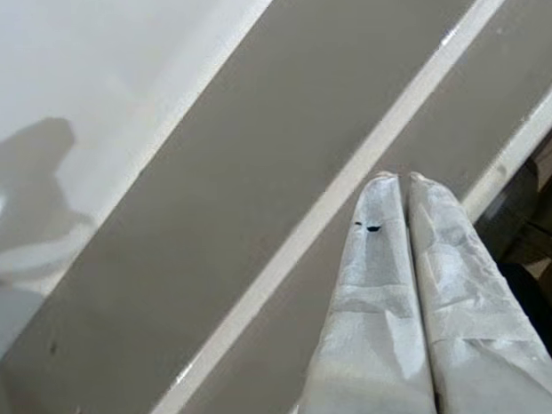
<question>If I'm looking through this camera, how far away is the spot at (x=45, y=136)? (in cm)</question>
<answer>Somewhere near 36.6 centimetres.</answer>
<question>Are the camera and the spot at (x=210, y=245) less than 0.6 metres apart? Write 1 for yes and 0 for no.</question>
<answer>1</answer>
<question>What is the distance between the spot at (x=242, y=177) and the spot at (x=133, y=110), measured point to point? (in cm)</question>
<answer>It's about 9.6 centimetres.</answer>
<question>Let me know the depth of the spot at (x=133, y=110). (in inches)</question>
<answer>The spot at (x=133, y=110) sits about 14.9 inches away.</answer>
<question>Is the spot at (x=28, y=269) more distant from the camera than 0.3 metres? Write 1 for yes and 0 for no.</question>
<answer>1</answer>
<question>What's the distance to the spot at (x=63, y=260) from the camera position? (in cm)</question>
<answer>40.7 centimetres from the camera.</answer>
